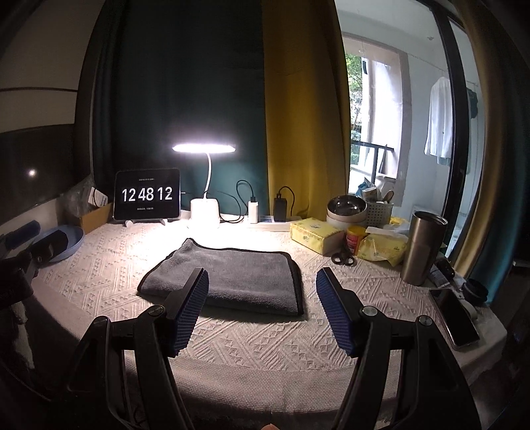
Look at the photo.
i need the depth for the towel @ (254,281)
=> The towel @ (254,281) sits about 37.7 cm away.
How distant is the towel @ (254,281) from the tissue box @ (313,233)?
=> Around 20.7 cm.
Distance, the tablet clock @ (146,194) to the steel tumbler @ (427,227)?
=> About 80.1 cm apart.
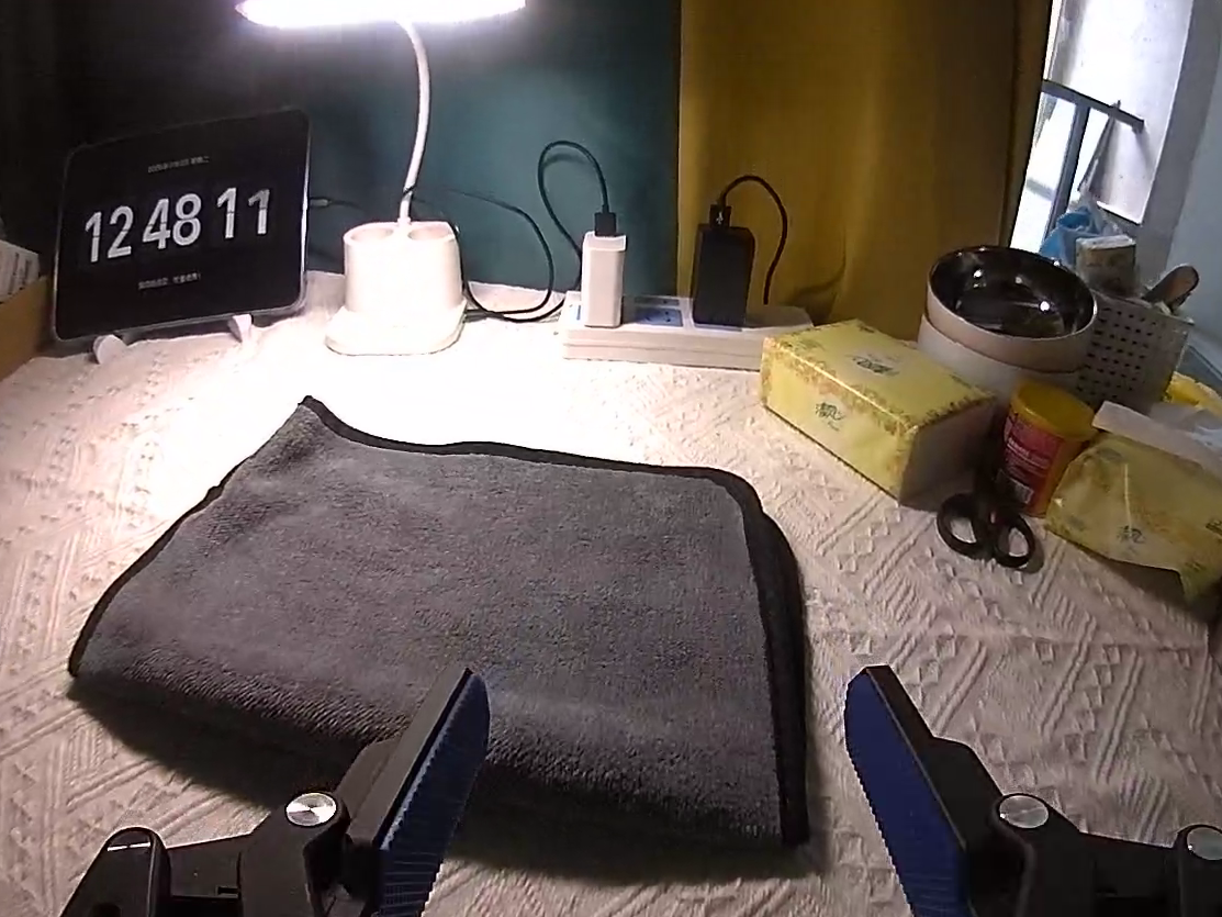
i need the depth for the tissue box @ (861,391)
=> The tissue box @ (861,391) sits about 36.3 cm away.
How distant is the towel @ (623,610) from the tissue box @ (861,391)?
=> Around 18.7 cm.
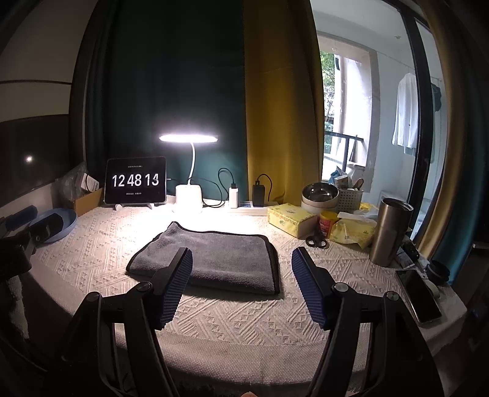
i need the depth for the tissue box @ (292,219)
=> The tissue box @ (292,219) sits about 49.3 cm away.
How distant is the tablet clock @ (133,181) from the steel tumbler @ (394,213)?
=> Around 80.5 cm.
